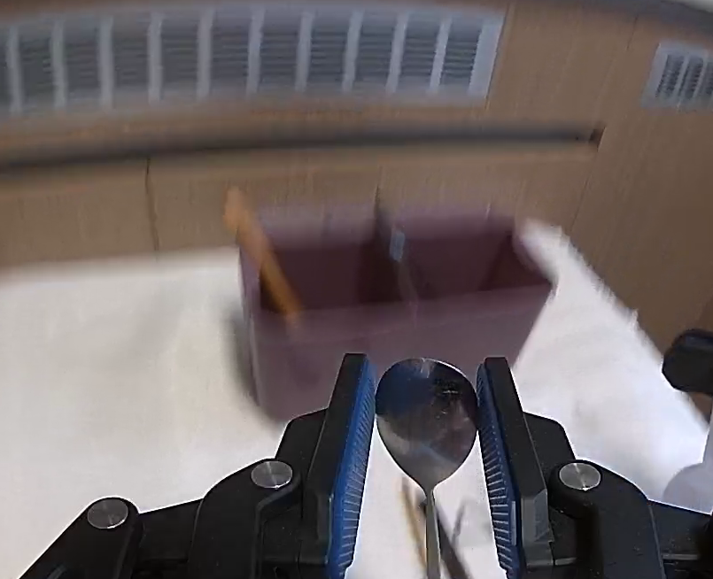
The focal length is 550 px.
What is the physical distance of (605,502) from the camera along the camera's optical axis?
0.223ft

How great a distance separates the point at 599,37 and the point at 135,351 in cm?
48.6

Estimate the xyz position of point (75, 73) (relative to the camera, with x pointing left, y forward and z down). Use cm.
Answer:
(21.3, 34.1, -15.1)

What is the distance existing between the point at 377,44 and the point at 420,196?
15.7 cm

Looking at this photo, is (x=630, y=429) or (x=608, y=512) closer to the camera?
(x=608, y=512)

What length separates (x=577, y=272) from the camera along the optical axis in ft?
1.622

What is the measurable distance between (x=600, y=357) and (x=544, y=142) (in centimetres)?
23.0

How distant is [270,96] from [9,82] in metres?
0.211

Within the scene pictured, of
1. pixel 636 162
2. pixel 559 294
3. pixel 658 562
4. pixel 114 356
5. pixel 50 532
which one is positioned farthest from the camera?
pixel 636 162

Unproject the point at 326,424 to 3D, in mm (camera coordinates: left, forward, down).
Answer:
(6, 96, 24)

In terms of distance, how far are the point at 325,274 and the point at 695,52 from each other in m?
0.474

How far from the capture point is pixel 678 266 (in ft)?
2.352

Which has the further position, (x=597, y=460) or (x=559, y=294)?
(x=559, y=294)

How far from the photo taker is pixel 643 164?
558 millimetres

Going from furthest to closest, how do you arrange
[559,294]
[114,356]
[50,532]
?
[559,294]
[114,356]
[50,532]

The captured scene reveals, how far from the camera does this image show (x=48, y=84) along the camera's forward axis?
0.339 m

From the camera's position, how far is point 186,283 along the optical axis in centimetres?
44.6

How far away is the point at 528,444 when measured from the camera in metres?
0.085

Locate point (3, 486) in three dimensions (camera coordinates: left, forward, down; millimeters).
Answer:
(232, 284, 133)

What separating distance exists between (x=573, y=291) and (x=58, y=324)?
444 millimetres

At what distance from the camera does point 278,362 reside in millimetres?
302

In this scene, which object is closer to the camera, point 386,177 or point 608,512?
point 608,512

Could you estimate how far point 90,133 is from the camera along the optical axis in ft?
1.230
